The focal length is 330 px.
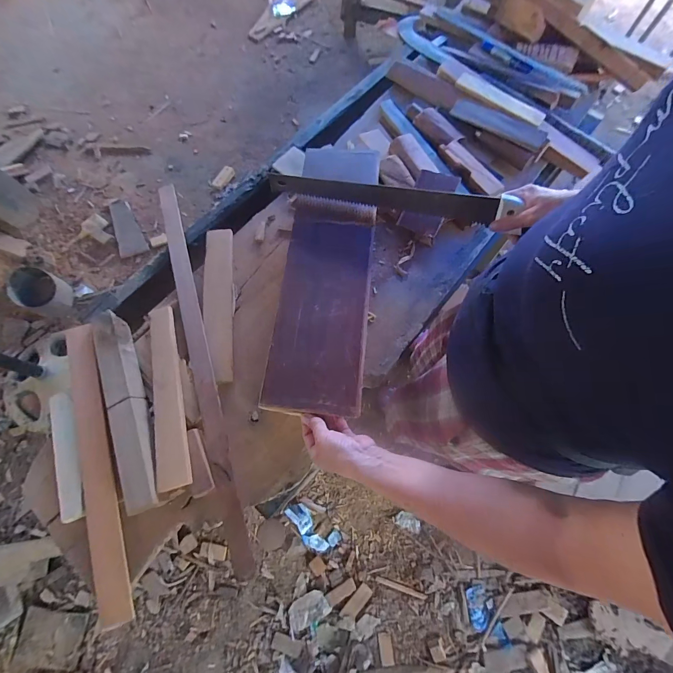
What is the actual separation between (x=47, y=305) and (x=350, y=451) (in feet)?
5.08

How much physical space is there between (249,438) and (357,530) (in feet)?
2.62

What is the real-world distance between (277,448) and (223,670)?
982 millimetres

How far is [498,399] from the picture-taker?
35.4 centimetres

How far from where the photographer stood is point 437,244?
26.72 inches

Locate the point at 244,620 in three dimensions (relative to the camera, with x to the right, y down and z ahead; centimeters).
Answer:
(-29.2, 90.2, 105.9)

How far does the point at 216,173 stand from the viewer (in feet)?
5.51

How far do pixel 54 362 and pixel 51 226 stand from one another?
29.79 inches

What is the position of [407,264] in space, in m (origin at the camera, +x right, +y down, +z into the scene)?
(0.141, -0.143, 0.664)

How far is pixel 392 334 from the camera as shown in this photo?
619 millimetres

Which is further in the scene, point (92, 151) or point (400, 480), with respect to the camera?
point (92, 151)

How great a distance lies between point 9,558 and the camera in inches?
41.74

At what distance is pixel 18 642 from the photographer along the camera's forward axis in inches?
40.89

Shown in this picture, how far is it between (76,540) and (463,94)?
1.12 m

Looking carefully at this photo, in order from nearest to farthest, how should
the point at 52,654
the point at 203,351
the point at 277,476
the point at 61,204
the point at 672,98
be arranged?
1. the point at 672,98
2. the point at 277,476
3. the point at 203,351
4. the point at 52,654
5. the point at 61,204

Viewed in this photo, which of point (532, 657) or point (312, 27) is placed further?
point (312, 27)

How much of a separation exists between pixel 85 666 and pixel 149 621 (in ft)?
0.66

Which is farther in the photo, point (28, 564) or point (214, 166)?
point (214, 166)

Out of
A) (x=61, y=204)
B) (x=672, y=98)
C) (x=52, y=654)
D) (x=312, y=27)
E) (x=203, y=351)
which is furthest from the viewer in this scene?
(x=312, y=27)

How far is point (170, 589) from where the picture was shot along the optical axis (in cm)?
108.4

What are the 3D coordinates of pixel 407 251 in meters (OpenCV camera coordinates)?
(0.143, -0.171, 0.670)

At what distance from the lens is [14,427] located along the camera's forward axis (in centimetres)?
123.2

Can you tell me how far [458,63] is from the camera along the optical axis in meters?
0.80
